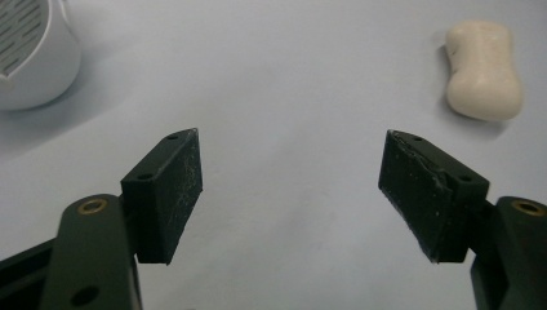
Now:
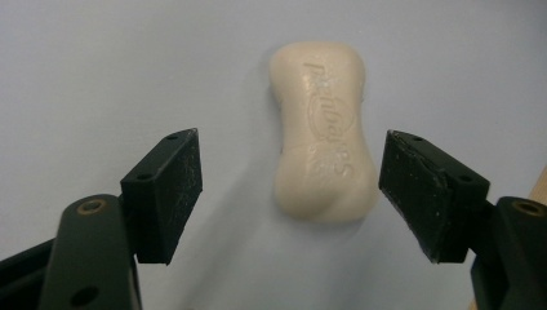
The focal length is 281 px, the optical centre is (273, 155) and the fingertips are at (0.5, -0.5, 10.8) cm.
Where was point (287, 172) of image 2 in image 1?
[463, 79]
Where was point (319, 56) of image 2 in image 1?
[488, 24]
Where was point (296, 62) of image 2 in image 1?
[474, 25]
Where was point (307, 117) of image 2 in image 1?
[481, 50]
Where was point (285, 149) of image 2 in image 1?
[461, 68]
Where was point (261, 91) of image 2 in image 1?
[433, 49]
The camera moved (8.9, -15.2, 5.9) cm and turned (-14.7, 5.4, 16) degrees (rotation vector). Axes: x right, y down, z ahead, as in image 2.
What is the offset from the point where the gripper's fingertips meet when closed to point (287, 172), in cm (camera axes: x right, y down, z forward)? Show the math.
Same point in image 1: (463, 79)
Lens distortion: small
Corrected for the turn = (463, 79) rotated by (14.7, -5.4, -16) degrees = (409, -51)
Parallax in y = -51 - 172 = -223 px
Pixels from centre = -51 - 155 = -206 px
Depth = (focal length * move down - pixels from centre * move ahead) / parallax = (281 * (-15.2) - (-206) * 5.9) / (-223) = (-4271.2 - (-1215.4)) / (-223) = -3055.8 / (-223) = 13.7 cm
Right of the camera = (x - centre x) * depth / focal length = (287 - 273) * 13.7 / 281 = 0.7 cm
Down from the camera = (y - centre y) * depth / focal length = (172 - 155) * 13.7 / 281 = 0.8 cm
From the fingertips = (right, down, depth) - fingertips = (0.7, 0.8, 13.7) - (0.5, -0.5, 10.8) = (0.2, 1.3, 2.9) cm
Between the fingers? no
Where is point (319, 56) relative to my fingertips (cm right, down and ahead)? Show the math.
Same point in image 1: (488, 24)
Lens distortion: small
Corrected for the turn = (488, 24) rotated by (14.7, -5.4, -16) degrees = (427, -127)
Parallax in y = -127 - 56 = -183 px
Pixels from centre = -127 - 155 = -282 px
Depth = (focal length * move down - pixels from centre * move ahead) / parallax = (281 * (-15.2) - (-282) * 5.9) / (-183) = (-4271.2 - (-1663.8)) / (-183) = -2607.4 / (-183) = 14.2 cm
Right of the camera = (x - centre x) * depth / focal length = (319 - 273) * 14.2 / 281 = 2.3 cm
Down from the camera = (y - centre y) * depth / focal length = (56 - 155) * 14.2 / 281 = -5.0 cm
From the fingertips = (right, down, depth) - fingertips = (2.3, -5.0, 14.2) - (0.5, -0.5, 10.8) = (1.8, -4.5, 3.4) cm
Between the fingers? no
